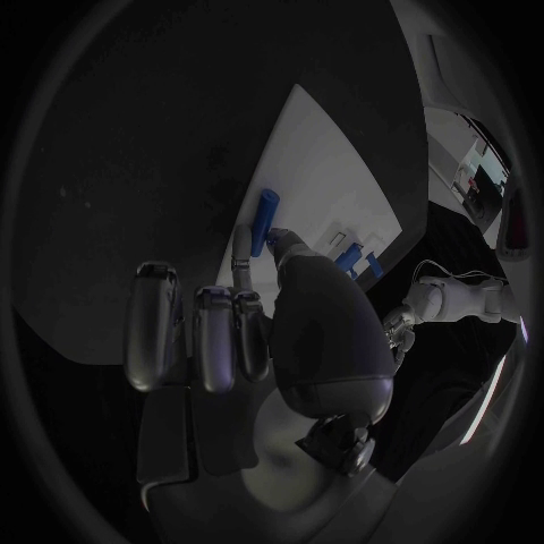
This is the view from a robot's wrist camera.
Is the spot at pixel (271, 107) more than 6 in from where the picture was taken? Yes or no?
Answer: no
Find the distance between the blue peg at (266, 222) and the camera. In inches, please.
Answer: 4.6
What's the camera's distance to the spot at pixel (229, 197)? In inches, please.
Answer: 4.2
